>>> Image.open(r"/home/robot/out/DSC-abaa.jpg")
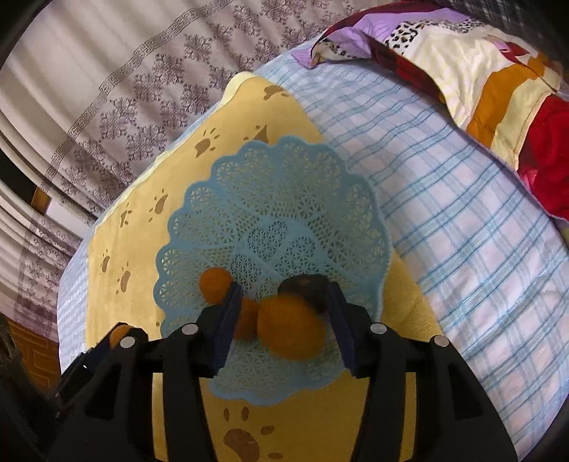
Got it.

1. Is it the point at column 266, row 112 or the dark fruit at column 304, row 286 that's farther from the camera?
point at column 266, row 112
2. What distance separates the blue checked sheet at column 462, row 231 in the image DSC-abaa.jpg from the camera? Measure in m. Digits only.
0.126
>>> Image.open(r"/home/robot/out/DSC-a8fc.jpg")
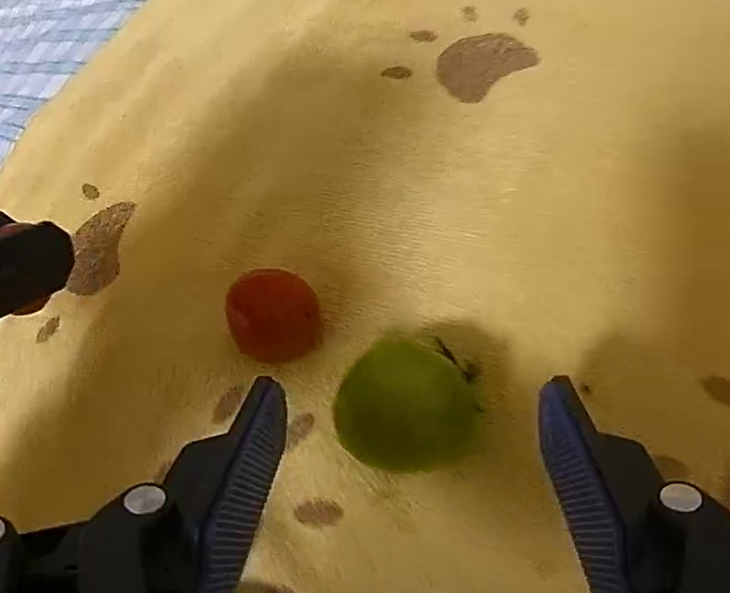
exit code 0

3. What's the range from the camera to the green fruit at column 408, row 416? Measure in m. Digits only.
0.130
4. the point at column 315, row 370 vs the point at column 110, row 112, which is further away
point at column 110, row 112
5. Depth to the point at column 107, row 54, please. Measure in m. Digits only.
0.305
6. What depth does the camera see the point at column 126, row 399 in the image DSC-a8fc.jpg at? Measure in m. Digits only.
0.178
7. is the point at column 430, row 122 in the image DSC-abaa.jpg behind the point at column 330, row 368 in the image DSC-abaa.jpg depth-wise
yes
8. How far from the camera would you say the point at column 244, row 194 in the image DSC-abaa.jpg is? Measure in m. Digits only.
0.220
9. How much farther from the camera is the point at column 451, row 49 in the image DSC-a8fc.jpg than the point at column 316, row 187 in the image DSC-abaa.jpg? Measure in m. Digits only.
0.039
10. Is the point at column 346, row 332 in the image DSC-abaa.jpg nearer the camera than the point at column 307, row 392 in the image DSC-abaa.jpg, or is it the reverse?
point at column 346, row 332 in the image DSC-abaa.jpg
